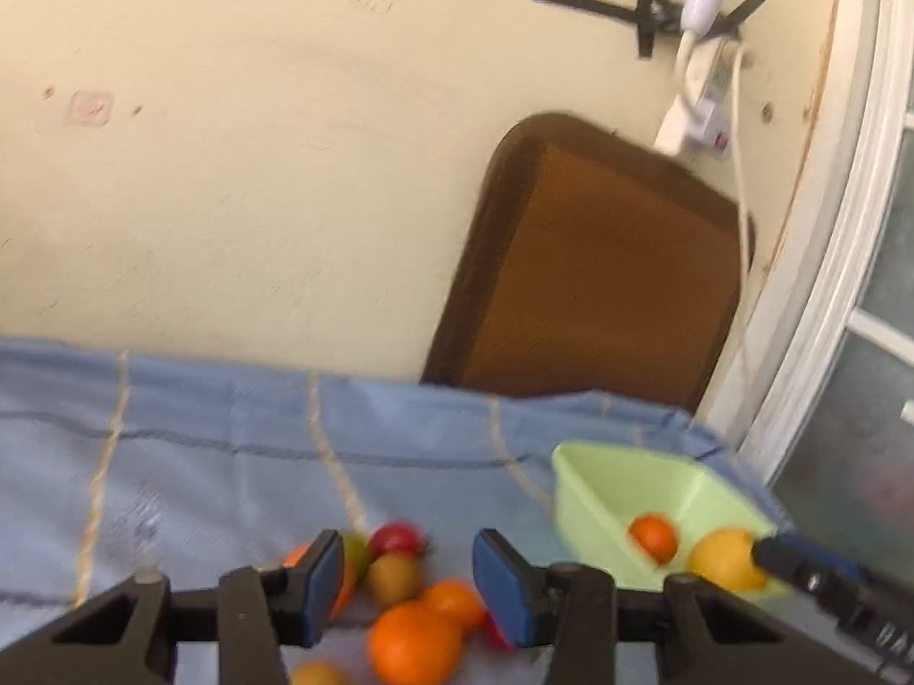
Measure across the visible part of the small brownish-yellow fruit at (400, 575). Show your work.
Physical size: about 2.7 cm
Edge pixels: (369, 588), (420, 567)
Apparent size = sqrt((420 - 369)^2 + (588 - 567)^2) = 55 px
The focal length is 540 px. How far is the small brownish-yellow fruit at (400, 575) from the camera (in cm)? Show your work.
Depth = focal length * physical size / apparent size = 540 * 2.7 / 55 = 26.5 cm
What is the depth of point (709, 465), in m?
0.547
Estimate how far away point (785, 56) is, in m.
0.427
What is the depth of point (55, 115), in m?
0.283
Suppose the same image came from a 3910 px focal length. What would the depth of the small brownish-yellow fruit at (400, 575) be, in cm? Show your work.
Depth = focal length * physical size / apparent size = 3910 * 2.7 / 55 = 191.9 cm
